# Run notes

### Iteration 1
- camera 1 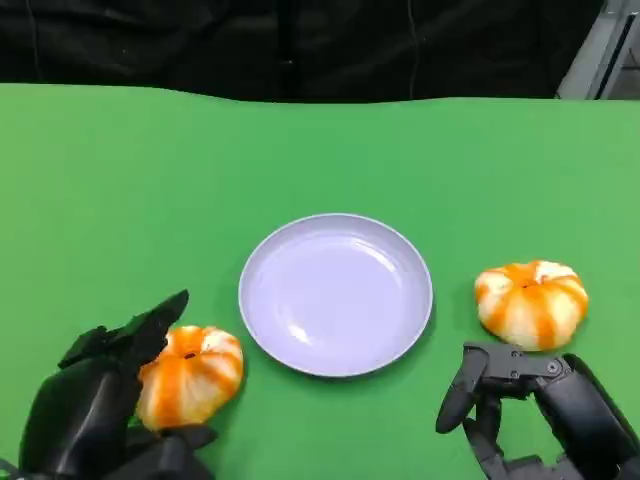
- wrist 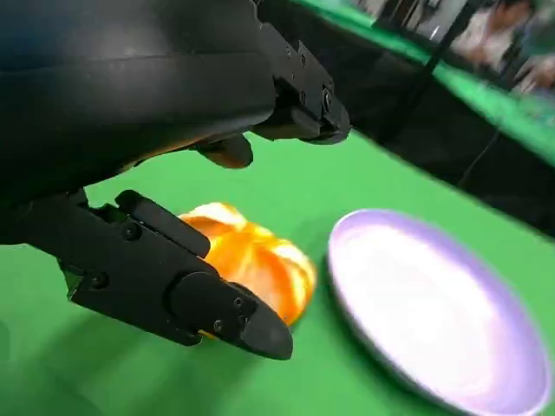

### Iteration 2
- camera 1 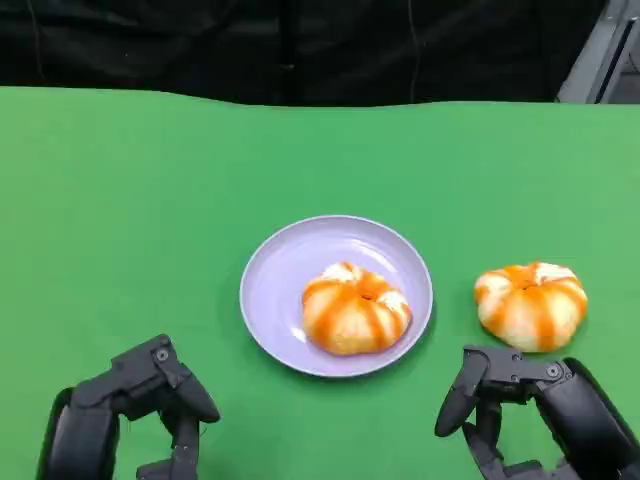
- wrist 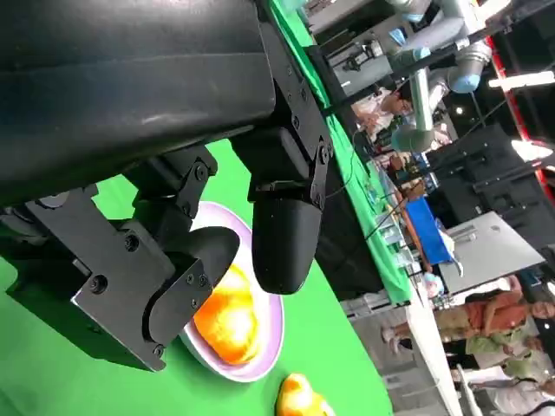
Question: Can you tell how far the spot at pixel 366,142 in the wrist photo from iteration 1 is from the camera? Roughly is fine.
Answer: 550 millimetres

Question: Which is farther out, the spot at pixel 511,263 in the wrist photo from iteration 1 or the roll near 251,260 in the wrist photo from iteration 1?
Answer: The spot at pixel 511,263 in the wrist photo from iteration 1

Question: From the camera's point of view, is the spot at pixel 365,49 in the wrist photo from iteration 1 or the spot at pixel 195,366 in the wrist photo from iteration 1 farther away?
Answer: The spot at pixel 365,49 in the wrist photo from iteration 1

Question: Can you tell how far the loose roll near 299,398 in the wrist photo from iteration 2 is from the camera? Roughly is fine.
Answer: 385 millimetres

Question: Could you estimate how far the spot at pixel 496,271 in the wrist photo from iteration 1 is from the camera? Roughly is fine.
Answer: 384 millimetres

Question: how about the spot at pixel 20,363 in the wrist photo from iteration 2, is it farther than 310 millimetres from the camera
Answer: No

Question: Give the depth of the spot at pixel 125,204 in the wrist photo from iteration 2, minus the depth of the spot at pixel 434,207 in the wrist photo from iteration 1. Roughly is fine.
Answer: -149 millimetres

